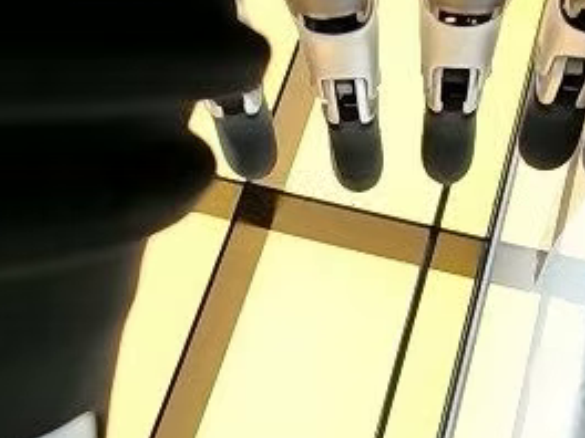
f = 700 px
Operator: Range to the surface at (98, 434)?
Robot: 7.4 cm.
Operator: In this picture, how far from the camera is the surface at (16, 419)?
Robot: 6.5 cm.
Operator: How far off is the surface at (105, 107) from the surface at (125, 127)?
Robot: 0.3 cm.
Operator: I need to know: is the surface at (105, 107) over 10 cm from the camera?
Robot: No.
Operator: How far back from the lens is the surface at (89, 109)?
Robot: 5.6 cm.
Operator: Where along the depth axis is the surface at (125, 127), counting from the camera?
Robot: 6.0 cm.
